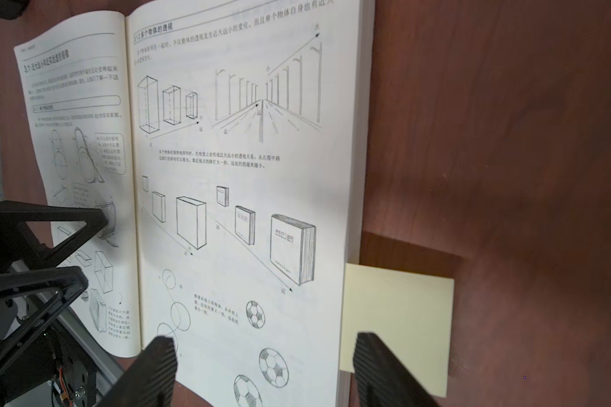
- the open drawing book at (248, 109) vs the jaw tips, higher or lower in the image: Higher
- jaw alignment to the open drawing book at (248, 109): Left: 1 cm; up: 5 cm
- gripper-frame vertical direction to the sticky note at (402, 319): Down
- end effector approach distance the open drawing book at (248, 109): 11 cm
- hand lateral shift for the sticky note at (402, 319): Right: 6 cm
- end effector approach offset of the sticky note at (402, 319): 3 cm
